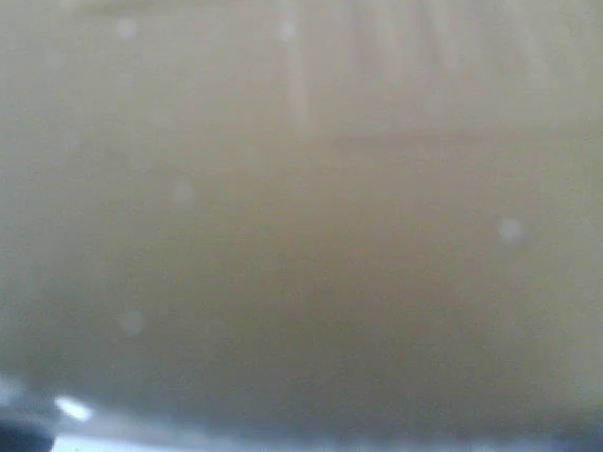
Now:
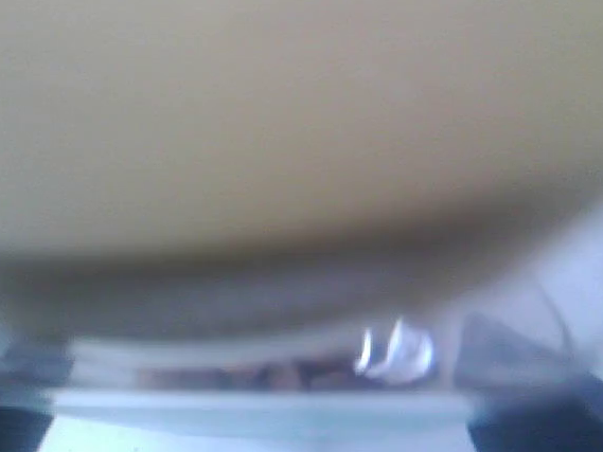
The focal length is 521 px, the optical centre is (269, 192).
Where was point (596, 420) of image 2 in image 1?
on the gripper
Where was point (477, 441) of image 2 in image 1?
on the gripper
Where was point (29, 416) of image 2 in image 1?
on the gripper
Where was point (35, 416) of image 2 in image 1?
on the gripper
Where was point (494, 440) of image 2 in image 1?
on the gripper
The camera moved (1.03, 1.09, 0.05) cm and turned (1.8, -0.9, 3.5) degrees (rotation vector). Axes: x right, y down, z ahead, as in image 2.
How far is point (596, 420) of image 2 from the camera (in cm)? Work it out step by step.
Same point in image 1: it moves with the camera, so can't triangulate
Depth by eye ≈ 7.4 cm
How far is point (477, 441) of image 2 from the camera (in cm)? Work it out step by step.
Same point in image 1: it moves with the camera, so can't triangulate
Depth by eye ≈ 9.7 cm
